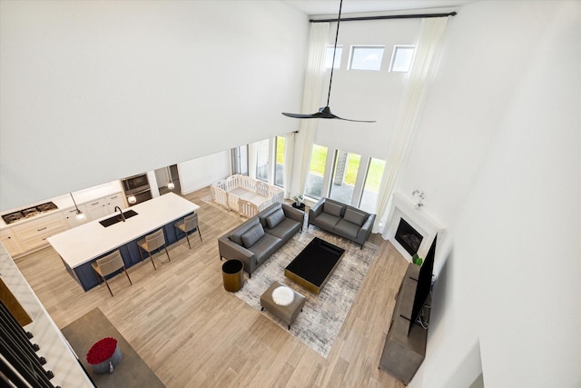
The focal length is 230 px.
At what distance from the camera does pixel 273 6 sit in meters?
5.01

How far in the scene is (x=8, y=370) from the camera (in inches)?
33.6

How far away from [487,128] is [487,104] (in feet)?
1.36

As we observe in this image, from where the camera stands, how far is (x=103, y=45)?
2789mm

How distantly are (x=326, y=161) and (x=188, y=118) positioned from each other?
15.1 feet

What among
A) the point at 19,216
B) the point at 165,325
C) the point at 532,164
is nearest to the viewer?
the point at 532,164

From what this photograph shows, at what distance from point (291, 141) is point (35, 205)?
23.3ft

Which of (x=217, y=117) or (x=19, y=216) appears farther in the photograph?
(x=19, y=216)

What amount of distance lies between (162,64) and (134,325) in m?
4.57

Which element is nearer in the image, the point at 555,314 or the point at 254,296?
the point at 555,314

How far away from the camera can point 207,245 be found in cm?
623

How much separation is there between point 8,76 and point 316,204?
6.18m

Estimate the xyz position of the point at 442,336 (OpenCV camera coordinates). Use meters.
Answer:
(1.86, 1.74, 2.77)

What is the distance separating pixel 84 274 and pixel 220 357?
131 inches

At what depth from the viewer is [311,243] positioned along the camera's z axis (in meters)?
5.94

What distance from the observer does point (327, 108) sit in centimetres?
306

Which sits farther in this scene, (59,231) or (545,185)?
(59,231)

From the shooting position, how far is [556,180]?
157 centimetres

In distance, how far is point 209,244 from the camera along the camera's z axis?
6.27 metres

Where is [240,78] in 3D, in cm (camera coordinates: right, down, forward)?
(-103, -237, 464)

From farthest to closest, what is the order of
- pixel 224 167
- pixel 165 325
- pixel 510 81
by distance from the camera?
1. pixel 224 167
2. pixel 165 325
3. pixel 510 81

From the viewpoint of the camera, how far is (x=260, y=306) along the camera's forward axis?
4656mm

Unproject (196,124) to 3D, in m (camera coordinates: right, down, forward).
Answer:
(-1.70, -1.25, 4.09)
